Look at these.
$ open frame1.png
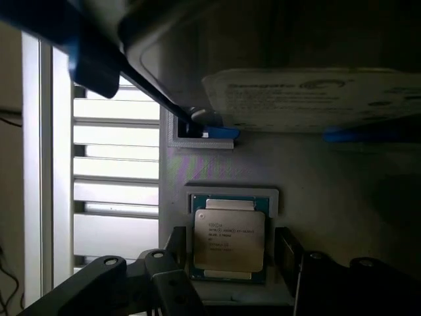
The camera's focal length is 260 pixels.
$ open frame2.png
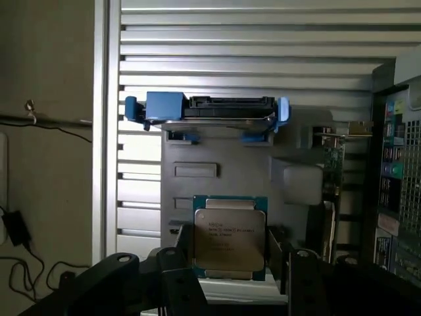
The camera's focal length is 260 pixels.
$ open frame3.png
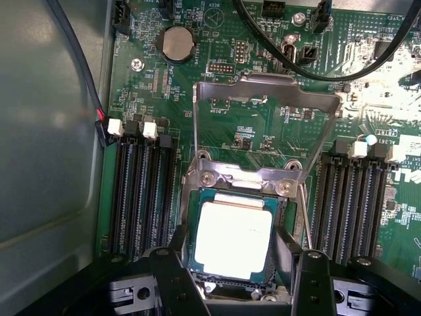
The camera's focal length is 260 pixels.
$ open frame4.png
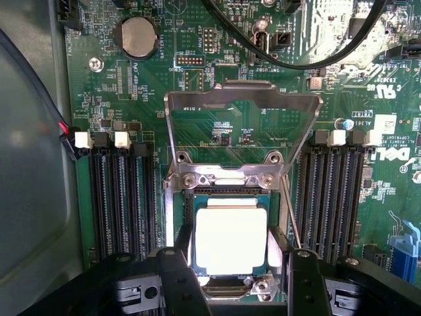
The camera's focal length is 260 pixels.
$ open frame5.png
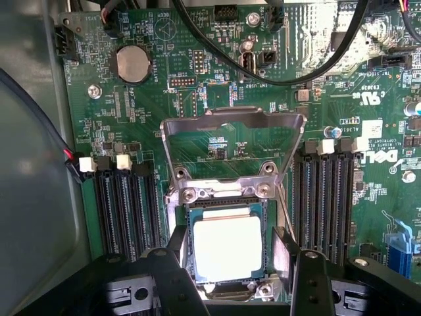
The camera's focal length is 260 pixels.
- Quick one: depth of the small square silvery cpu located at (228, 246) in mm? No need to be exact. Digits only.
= 162
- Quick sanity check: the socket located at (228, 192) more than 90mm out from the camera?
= Yes
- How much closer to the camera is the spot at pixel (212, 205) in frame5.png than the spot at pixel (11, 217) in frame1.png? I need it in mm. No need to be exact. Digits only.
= 925
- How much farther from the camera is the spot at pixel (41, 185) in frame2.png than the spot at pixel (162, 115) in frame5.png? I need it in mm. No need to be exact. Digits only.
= 1120
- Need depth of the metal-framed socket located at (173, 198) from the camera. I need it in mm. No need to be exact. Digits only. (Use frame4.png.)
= 157
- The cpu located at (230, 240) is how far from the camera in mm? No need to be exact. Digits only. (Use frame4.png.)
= 140
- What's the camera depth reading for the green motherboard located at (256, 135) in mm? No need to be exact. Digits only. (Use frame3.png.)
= 157
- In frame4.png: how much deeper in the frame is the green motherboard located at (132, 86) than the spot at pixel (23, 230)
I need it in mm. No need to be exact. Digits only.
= 33
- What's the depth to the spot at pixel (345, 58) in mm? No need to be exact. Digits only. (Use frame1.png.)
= 37
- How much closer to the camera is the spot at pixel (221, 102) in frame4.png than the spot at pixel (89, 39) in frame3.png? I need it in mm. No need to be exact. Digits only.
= 35
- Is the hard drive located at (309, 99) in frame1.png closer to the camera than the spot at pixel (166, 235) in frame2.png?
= Yes
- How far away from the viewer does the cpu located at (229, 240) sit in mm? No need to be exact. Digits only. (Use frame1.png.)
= 154
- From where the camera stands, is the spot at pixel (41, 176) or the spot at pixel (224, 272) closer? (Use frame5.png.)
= spot at pixel (41, 176)
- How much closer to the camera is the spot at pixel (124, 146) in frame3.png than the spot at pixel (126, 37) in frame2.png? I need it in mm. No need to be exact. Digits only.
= 189
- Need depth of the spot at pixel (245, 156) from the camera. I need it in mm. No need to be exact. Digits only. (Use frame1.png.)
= 163
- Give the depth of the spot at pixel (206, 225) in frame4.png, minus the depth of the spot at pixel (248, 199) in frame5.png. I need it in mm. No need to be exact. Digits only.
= -22
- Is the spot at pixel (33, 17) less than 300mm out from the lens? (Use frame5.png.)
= Yes
